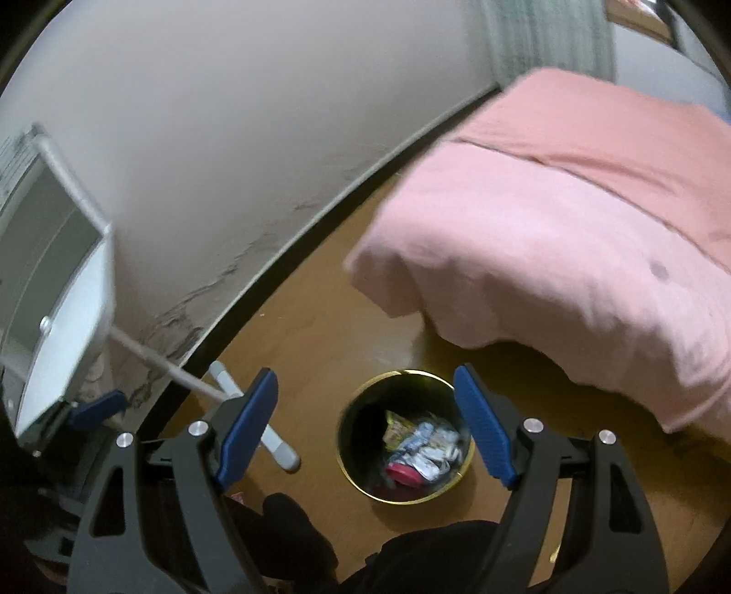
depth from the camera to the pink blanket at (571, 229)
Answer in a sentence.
The camera's distance to the pink blanket at (571, 229) comes out to 35.6 centimeters.
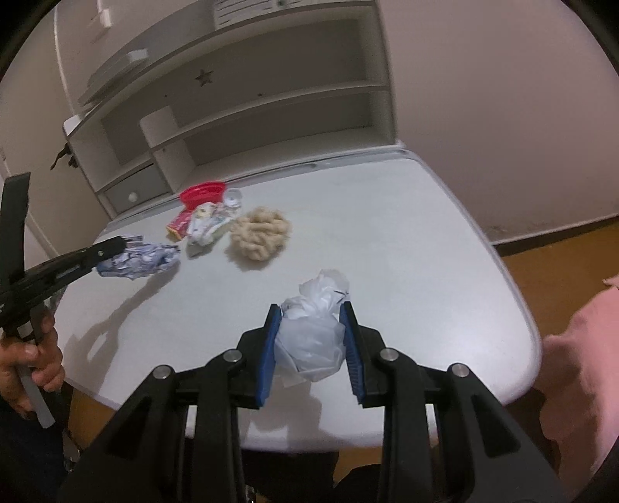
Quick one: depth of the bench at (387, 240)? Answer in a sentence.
The camera sees the bench at (387, 240) at a depth of 24.0 centimeters.
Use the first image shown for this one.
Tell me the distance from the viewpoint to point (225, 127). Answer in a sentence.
Point (225, 127) is at a depth of 67.9 centimeters.
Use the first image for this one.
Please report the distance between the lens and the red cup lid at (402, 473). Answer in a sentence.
Looking through the camera, the red cup lid at (402, 473) is about 50.2 centimeters away.
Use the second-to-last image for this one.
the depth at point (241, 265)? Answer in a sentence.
Point (241, 265) has a depth from the camera of 95.6 centimeters.
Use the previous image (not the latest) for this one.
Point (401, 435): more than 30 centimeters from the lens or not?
yes
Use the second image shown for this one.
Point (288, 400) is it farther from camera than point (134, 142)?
no
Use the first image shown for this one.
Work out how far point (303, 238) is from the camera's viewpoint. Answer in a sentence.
The z-distance from the camera to point (303, 238) is 110.3 centimeters.
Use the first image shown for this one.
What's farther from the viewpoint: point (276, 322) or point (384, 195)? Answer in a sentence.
Out of point (276, 322) and point (384, 195), the one further from the camera is point (384, 195).
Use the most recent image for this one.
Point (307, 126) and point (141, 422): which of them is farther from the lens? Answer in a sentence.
As for point (307, 126) and point (141, 422), the farther away is point (307, 126).
